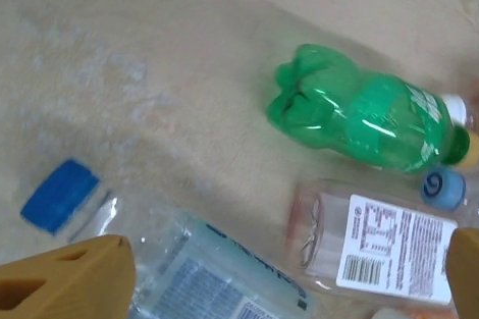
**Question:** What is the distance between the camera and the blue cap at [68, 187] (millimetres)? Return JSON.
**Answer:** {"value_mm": 173}

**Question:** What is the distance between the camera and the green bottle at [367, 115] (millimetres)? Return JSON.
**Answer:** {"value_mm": 234}

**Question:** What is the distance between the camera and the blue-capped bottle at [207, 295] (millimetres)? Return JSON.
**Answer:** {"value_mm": 180}

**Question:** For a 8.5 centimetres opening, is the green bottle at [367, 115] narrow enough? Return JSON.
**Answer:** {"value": true}

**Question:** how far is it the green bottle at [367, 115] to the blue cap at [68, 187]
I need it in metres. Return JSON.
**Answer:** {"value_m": 0.159}

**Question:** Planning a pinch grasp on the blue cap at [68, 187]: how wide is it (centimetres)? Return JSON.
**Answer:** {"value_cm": 1.9}

